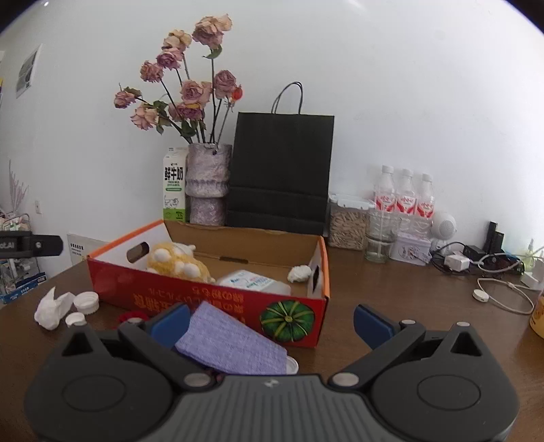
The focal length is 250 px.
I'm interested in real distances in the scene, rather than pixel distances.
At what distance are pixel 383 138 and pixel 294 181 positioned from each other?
29.8cm

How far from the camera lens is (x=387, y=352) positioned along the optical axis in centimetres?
6.6

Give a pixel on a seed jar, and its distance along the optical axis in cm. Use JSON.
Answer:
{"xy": [349, 226], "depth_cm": 61.8}

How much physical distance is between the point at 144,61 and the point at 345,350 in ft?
3.589

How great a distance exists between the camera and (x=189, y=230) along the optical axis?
19.93 inches

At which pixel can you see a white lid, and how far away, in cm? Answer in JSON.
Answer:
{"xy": [292, 366], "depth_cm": 24.5}

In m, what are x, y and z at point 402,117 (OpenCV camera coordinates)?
(0.375, -0.368, 0.592)

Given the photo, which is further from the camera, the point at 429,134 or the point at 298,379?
the point at 429,134

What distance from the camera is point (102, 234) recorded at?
37.87 inches

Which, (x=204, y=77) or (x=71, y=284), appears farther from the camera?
(x=204, y=77)

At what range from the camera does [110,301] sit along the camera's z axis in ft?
1.021

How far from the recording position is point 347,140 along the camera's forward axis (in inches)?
25.70

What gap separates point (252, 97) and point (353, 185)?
400 mm

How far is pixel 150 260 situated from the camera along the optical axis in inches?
13.68

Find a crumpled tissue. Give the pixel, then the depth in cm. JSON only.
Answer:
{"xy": [299, 273], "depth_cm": 43.0}

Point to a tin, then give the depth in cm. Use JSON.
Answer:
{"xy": [410, 250], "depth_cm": 56.8}

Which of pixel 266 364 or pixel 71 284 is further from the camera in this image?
pixel 71 284

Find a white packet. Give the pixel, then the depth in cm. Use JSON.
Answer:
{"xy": [253, 282], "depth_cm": 33.5}

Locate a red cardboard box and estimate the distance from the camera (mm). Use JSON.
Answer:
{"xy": [211, 298], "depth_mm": 274}

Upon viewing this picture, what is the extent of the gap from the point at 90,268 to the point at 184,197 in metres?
0.455

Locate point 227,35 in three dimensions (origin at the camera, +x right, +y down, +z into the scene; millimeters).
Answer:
(-146, -690, 606)

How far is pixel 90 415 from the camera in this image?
0.034 metres

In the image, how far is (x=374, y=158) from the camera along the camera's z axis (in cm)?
65.0
